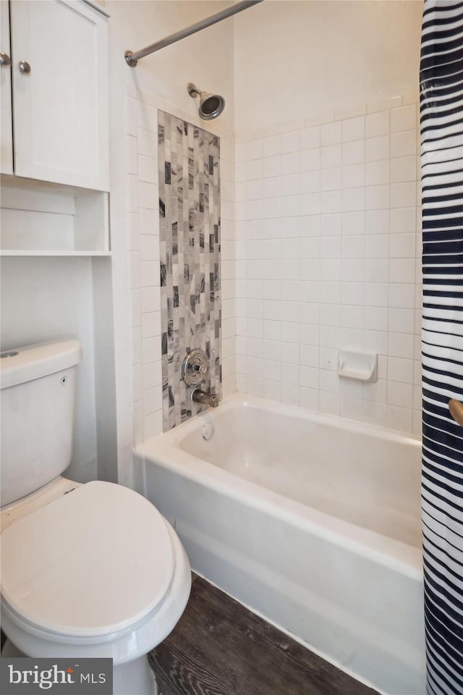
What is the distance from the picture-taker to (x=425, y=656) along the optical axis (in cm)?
107

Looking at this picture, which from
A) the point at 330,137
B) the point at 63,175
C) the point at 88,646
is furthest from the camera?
the point at 330,137

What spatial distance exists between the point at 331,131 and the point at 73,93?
1.11 m

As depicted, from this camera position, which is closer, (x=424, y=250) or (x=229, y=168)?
(x=424, y=250)

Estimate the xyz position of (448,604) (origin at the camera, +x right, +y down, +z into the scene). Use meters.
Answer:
(0.52, 0.62, 0.95)

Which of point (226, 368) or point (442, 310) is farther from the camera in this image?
point (226, 368)

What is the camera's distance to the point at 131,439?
1.66 m

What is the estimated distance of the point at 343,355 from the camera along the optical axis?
6.15ft

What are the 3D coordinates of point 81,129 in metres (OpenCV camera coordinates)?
(-0.48, -0.69, 1.26)

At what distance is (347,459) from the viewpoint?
6.10 feet

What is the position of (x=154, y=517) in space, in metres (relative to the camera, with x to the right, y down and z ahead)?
(-0.22, 0.49, 1.14)

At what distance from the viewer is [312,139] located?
1.84 metres

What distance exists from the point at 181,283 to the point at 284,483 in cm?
112

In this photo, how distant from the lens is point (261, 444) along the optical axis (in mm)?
2111

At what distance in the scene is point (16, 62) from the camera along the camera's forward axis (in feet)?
3.51

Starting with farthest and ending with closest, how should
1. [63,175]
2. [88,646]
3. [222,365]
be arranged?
[222,365], [63,175], [88,646]

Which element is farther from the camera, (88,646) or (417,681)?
(417,681)

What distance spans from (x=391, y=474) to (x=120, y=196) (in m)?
1.61

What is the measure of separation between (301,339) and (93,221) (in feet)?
3.62

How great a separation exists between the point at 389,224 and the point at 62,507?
1.62 m

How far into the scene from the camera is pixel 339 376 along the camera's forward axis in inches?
75.1

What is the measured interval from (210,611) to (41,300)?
1294 mm

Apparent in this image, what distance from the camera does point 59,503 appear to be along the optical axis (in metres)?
1.18
